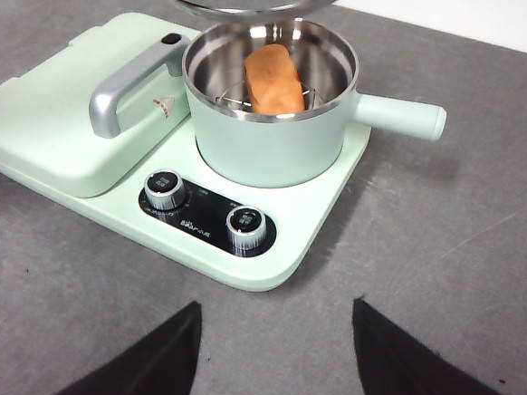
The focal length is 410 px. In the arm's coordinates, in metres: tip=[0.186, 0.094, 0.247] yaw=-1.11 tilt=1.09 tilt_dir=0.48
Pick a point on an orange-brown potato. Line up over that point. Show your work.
Orange-brown potato: pixel (273, 78)
Going straight down, the gripper lands: below the picture
Gap right in the picture ≈ -0.007 m
Gap up in the picture ≈ 0.268 m
Picture right, in the arm's axes = (cos(yaw), sin(yaw)) = (cos(-1.11), sin(-1.11)) = (0.445, -0.896)
Picture up, in the arm's axes = (-sin(yaw), cos(yaw)) = (0.896, 0.445)
Move = gap right · picture right + gap up · picture up = -0.007 · (0.445, -0.896) + 0.268 · (0.896, 0.445) = (0.237, 0.126) m
New position = tip + move = (0.186, 0.094) + (0.237, 0.126) = (0.423, 0.220) m
Length of the move = √(0.237² + 0.126²) = 0.268 m
Lined up before moving (within 0.02 m)? 0.268 ≥ 0.02, so no
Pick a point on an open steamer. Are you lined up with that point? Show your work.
Open steamer: pixel (269, 136)
Going straight down, the gripper lands: below the picture
Gap right in the picture ≈ -0.010 m
Gap up in the picture ≈ 0.211 m
Picture right, in the arm's axes = (cos(yaw), sin(yaw)) = (cos(-1.11), sin(-1.11)) = (0.445, -0.896)
Picture up, in the arm's axes = (-sin(yaw), cos(yaw)) = (0.896, 0.445)
Move = gap right · picture right + gap up · picture up = -0.010 · (0.445, -0.896) + 0.211 · (0.896, 0.445) = (0.185, 0.103) m
New position = tip + move = (0.186, 0.094) + (0.185, 0.103) = (0.371, 0.197) m
Length of the move = √(0.185² + 0.103²) = 0.212 m
Lined up (within 0.02 m)? 0.212 ≥ 0.02, so no
